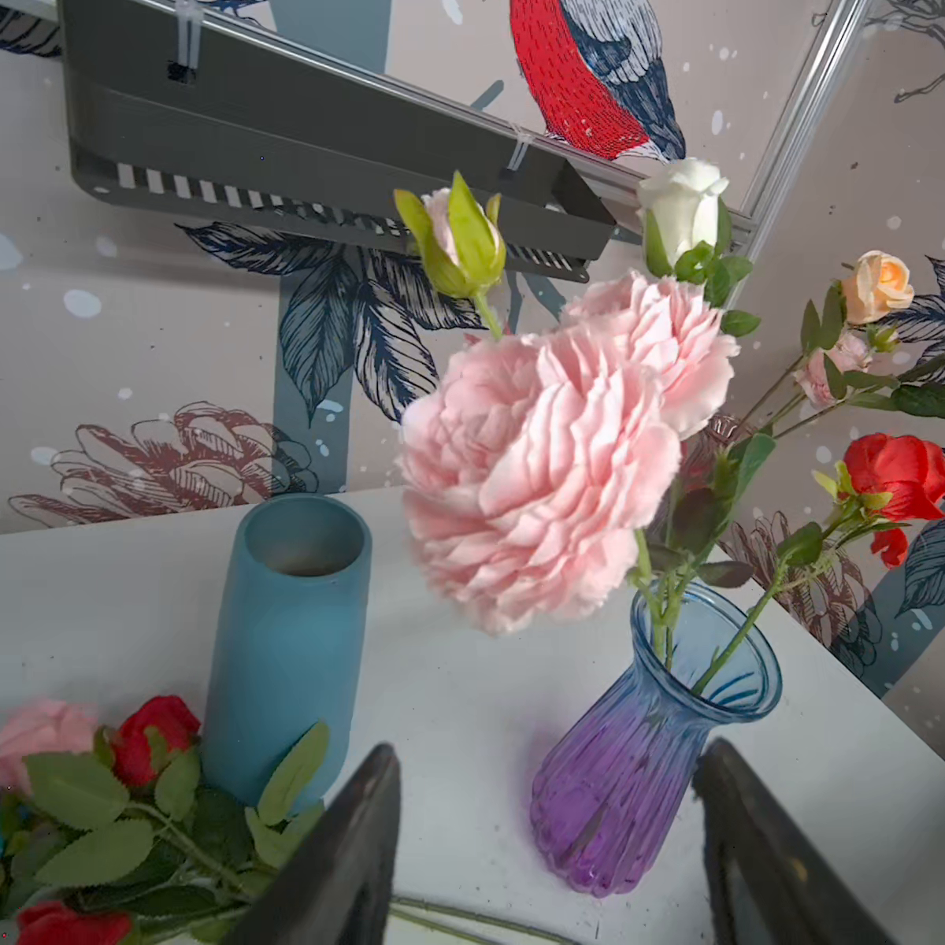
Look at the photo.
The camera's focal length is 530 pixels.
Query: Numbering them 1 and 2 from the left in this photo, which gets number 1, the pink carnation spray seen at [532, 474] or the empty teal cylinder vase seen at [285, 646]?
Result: the empty teal cylinder vase
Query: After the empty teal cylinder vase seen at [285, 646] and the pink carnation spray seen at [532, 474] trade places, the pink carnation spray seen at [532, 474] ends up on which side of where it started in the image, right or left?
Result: left
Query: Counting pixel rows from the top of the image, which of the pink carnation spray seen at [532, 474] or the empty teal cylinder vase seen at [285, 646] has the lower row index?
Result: the pink carnation spray
